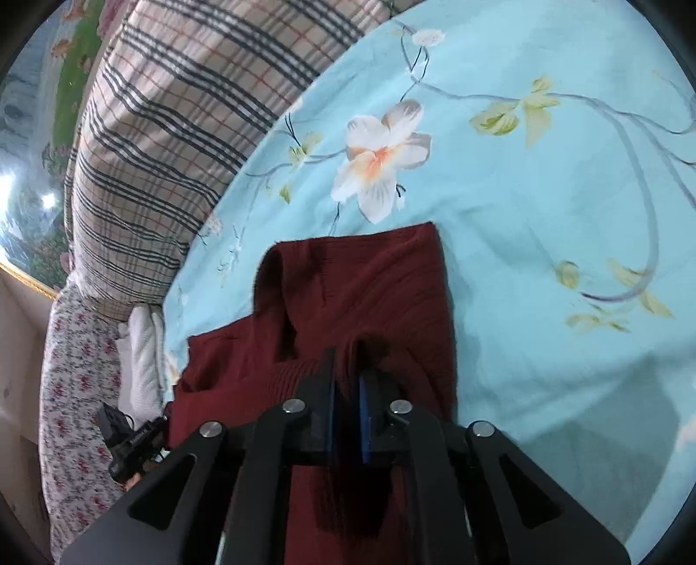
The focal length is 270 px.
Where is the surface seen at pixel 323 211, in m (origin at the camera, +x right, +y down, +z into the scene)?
(-0.018, -0.066, 0.222)

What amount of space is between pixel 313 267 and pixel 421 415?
5.39 inches

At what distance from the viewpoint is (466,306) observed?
0.356 ft

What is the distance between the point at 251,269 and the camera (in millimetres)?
299

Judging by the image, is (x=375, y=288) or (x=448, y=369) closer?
(x=448, y=369)

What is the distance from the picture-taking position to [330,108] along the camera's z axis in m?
0.24

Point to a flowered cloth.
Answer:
(74, 391)

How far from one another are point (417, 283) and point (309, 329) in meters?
0.09

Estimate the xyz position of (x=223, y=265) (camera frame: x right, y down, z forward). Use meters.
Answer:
(-0.174, -0.034, 0.358)

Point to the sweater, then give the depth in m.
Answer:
(383, 287), 0.134 m

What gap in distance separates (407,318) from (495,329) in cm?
4.1

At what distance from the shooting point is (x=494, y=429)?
0.211 ft

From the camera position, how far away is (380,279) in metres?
0.14

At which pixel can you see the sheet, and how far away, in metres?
(544, 244), 0.086 metres

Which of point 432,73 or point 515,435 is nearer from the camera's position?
point 515,435

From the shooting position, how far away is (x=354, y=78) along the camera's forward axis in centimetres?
21.4

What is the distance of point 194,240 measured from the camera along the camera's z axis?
0.43 metres

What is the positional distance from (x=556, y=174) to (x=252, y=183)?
0.33 metres

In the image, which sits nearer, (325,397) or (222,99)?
(325,397)

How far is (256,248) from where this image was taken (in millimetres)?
299
